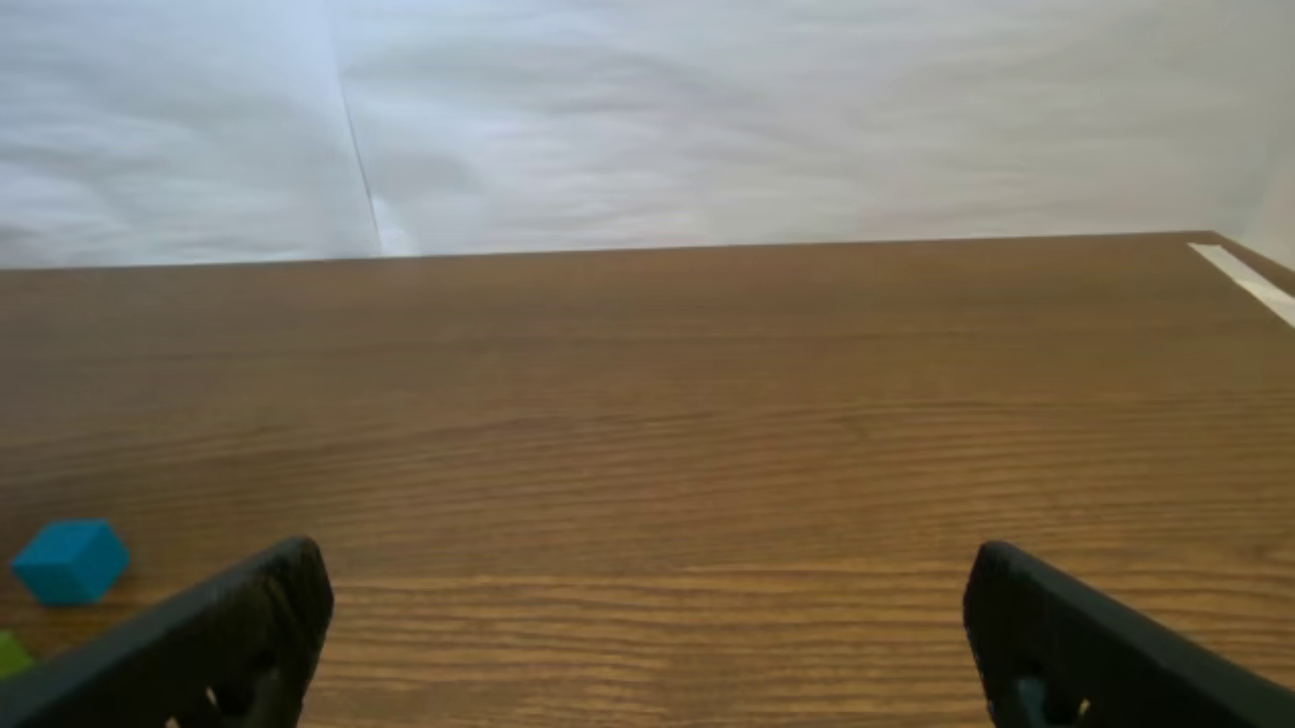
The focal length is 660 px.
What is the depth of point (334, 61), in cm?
54.9
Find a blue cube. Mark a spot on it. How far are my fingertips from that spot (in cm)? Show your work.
Where the fingertips would meet: at (646, 574), depth ≈ 9.9 cm
Blue cube: at (71, 563), depth ≈ 29.8 cm
Ahead = object depth - fingertip depth = 29.8 - 9.9 = 19.9 cm
Right of the fingertips ≈ -26.0 cm
Down from the fingertips ≈ 5.7 cm
Straight-line distance = sqrt(ahead^2 + right^2 + down^2) = sqrt(19.9^2 + (-26.0)^2 + 5.7^2) = 33.2 cm
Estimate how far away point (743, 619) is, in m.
0.291
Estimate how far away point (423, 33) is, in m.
0.539
